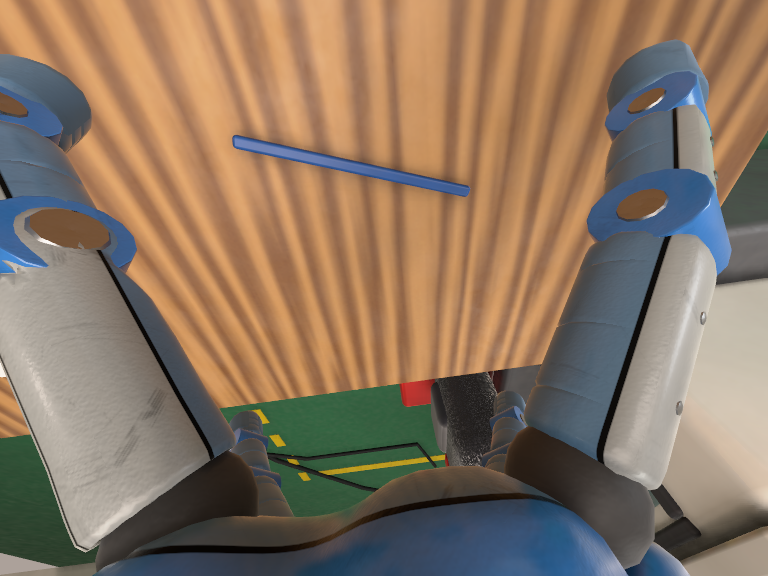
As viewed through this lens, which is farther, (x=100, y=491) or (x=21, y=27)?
(x=21, y=27)

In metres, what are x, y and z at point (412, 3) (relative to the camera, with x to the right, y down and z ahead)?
(0.024, -0.241, 0.233)

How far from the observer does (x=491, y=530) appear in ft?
0.08

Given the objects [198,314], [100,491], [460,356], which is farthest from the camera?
[460,356]

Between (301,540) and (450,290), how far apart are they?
0.40 meters

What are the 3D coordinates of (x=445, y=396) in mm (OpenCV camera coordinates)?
(193, 340, 863)

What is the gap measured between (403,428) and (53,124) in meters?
2.45

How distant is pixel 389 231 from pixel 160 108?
0.26m

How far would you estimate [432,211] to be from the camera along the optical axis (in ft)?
1.12

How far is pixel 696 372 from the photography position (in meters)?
0.55

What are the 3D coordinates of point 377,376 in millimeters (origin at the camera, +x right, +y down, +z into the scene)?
(-12, 170, 529)

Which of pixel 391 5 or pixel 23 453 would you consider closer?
pixel 391 5

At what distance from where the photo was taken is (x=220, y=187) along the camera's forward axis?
0.31 metres

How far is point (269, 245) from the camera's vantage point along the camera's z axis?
13.92 inches

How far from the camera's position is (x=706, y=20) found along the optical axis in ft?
0.83

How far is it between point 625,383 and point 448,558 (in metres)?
0.04

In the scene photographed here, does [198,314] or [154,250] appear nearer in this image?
[154,250]

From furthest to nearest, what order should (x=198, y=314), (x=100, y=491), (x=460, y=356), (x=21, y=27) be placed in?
(x=460, y=356) > (x=198, y=314) > (x=21, y=27) > (x=100, y=491)

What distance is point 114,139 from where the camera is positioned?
27.5 centimetres

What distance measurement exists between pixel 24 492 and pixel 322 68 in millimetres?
4210

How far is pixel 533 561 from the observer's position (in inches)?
0.89

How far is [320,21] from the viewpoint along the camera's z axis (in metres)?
0.24

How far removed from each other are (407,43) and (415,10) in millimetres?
22
